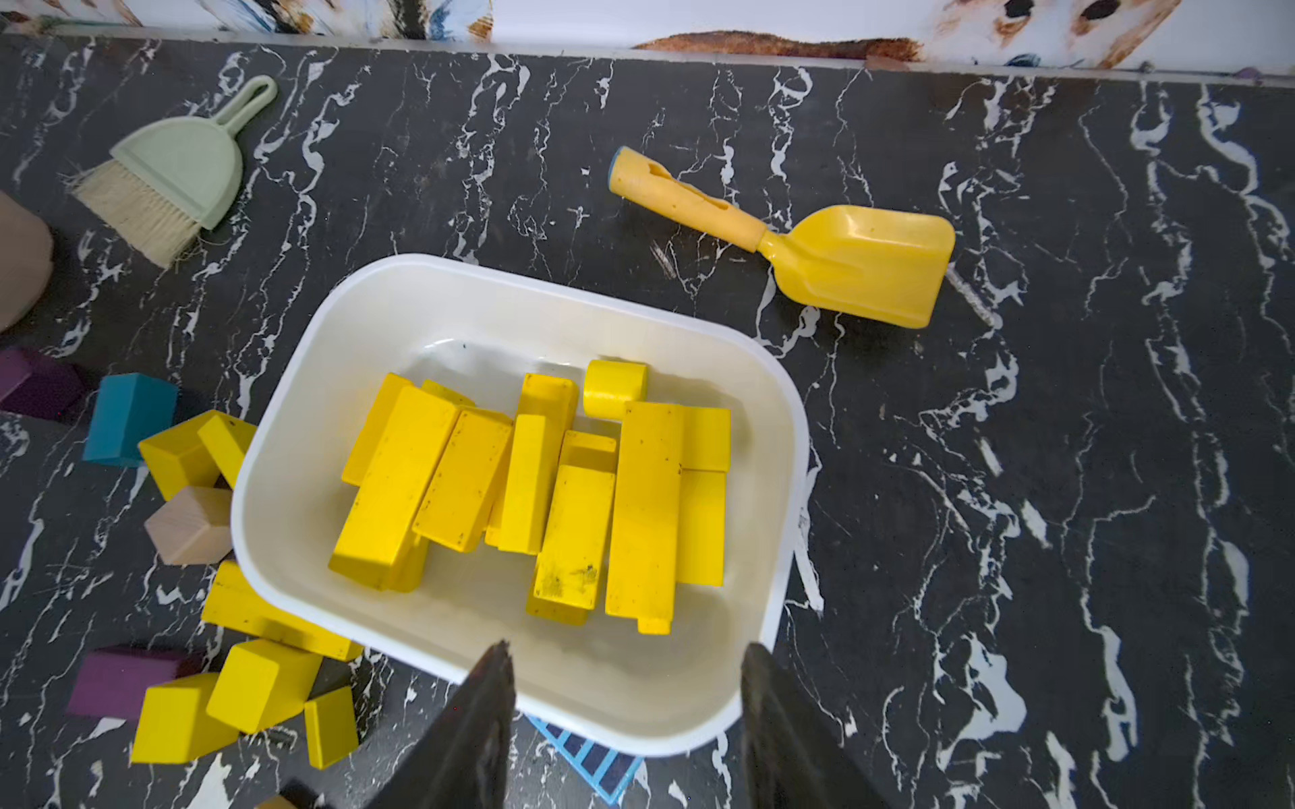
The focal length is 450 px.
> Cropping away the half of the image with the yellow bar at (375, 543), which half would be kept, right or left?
right
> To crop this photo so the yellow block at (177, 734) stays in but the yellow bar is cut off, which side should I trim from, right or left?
right
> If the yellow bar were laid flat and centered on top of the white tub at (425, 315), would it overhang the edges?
no
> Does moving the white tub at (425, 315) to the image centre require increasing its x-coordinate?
yes
